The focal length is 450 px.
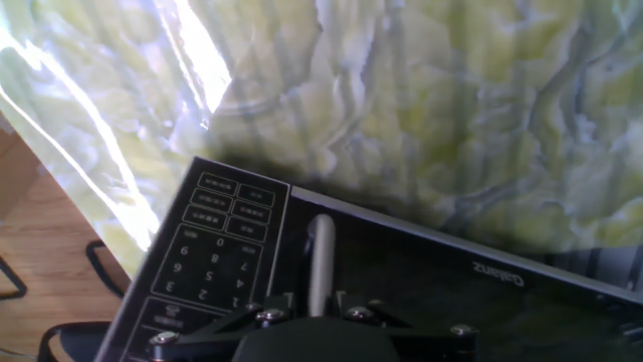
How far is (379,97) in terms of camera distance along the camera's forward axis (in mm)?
336

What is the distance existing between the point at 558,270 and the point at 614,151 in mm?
116

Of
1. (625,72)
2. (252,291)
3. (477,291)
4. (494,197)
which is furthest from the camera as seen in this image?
(494,197)

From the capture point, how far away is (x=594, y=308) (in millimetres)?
396

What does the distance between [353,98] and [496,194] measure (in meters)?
0.153

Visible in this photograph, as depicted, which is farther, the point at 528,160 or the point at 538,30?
the point at 528,160

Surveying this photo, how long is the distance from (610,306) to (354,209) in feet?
0.812

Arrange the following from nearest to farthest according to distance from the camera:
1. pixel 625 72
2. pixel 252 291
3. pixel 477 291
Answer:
pixel 252 291 < pixel 625 72 < pixel 477 291

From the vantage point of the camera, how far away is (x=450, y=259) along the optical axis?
36.9 centimetres

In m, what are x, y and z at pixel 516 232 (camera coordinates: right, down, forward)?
(0.175, 0.050, 0.414)

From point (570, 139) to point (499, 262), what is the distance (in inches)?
4.49

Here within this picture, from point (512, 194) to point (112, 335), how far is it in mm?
315

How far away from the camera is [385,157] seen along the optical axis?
37.1 cm

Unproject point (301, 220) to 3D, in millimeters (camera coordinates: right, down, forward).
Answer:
(-17, 32, 340)

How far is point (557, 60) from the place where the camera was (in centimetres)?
30.7

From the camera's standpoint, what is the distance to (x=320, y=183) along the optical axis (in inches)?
15.56

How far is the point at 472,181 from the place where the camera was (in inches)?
14.98

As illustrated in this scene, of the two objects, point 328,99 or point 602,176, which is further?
point 602,176

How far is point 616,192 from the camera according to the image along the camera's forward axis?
375mm

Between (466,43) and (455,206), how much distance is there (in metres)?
0.151

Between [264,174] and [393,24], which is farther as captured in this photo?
[264,174]

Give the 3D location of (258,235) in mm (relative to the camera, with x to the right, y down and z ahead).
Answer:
(-46, 40, 315)

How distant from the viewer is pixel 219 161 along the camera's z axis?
0.388 m
